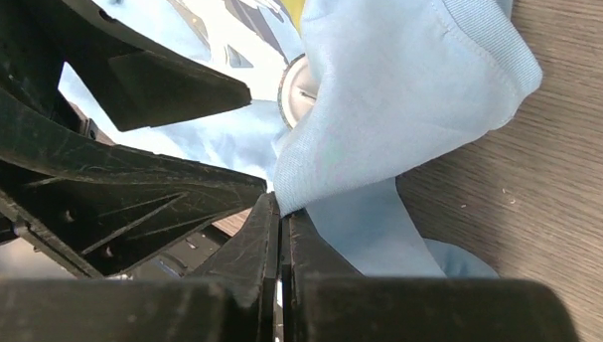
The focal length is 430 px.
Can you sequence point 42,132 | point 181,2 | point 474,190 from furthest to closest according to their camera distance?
point 181,2 > point 474,190 > point 42,132

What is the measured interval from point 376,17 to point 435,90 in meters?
0.037

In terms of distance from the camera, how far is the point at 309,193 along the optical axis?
0.128 meters

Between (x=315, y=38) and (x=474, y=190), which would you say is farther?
(x=474, y=190)

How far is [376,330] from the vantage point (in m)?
0.032

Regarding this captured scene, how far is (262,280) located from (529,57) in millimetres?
160

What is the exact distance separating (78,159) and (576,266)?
0.236 metres

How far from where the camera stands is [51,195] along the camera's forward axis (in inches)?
6.09

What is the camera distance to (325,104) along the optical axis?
0.468 feet

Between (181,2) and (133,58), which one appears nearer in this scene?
(133,58)

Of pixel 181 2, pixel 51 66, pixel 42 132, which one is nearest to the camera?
pixel 42 132

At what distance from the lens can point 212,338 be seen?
0.114 feet

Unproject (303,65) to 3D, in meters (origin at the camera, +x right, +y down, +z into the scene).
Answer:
(0.001, -0.068, 0.275)

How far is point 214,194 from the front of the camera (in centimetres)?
18.1

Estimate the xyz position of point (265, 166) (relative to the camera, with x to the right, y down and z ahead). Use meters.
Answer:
(-0.026, -0.003, 0.306)

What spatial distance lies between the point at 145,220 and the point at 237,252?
0.316 ft

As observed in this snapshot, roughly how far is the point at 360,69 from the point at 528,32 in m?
0.110

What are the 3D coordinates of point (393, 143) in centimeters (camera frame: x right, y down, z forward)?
(3.3, -1.0, 15.4)

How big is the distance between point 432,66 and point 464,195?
0.334 feet

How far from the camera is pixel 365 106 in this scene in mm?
150

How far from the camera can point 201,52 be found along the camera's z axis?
0.328 meters

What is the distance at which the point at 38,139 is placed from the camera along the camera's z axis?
0.136 m

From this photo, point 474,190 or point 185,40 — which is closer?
point 474,190
